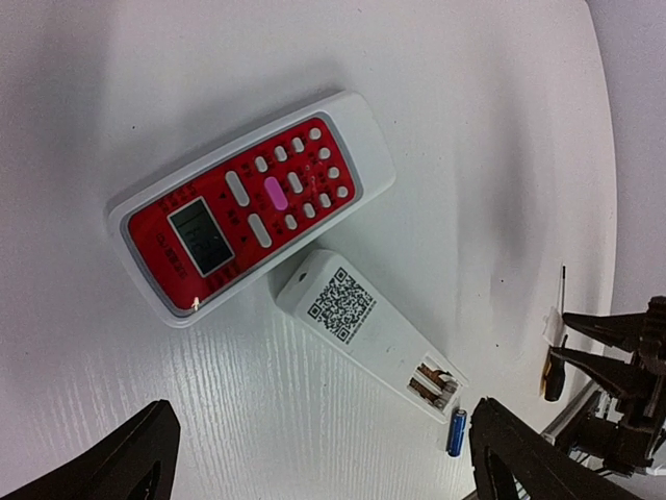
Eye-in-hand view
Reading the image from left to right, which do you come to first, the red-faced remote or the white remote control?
The red-faced remote.
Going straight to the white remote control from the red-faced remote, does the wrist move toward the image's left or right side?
Right.
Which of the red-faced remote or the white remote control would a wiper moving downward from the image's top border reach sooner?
The red-faced remote.
